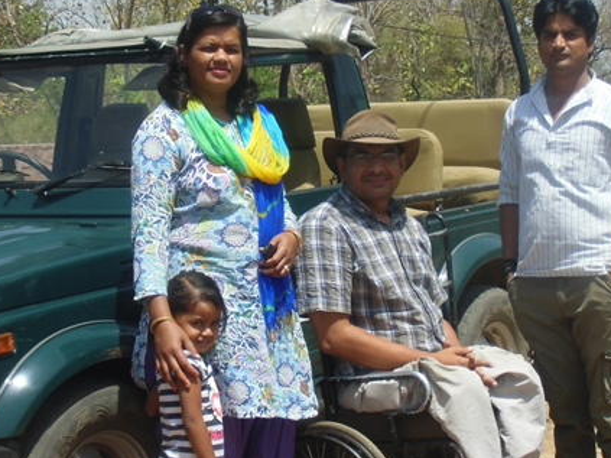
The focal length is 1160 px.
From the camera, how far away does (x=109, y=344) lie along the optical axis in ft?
11.6

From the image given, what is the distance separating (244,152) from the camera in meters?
3.65

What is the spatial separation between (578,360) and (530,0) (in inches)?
602

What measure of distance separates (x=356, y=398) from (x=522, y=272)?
793mm

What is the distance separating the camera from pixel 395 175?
3998mm

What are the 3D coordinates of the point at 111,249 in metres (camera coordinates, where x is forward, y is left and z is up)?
(3.72, 0.62, -0.07)

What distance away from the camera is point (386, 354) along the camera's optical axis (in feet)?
12.5

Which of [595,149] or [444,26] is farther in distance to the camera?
[444,26]

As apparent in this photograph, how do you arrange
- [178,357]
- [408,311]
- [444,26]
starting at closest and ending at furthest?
[178,357], [408,311], [444,26]

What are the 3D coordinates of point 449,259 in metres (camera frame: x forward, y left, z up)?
(4.47, -0.56, -0.12)

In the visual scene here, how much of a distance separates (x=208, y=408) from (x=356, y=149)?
107cm

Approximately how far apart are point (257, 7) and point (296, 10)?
10998mm

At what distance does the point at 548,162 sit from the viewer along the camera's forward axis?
4.04 m

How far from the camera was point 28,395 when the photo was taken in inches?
128

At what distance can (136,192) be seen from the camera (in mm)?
3467

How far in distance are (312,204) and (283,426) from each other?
1130 mm

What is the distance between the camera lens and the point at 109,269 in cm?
368

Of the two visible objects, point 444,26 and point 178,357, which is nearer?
point 178,357

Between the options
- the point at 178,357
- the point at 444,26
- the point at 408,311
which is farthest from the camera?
the point at 444,26

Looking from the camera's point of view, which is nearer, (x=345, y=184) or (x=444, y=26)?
(x=345, y=184)

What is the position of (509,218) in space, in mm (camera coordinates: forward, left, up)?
(4309, -761, 38)

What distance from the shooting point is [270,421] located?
147 inches

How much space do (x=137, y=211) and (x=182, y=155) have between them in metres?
0.24
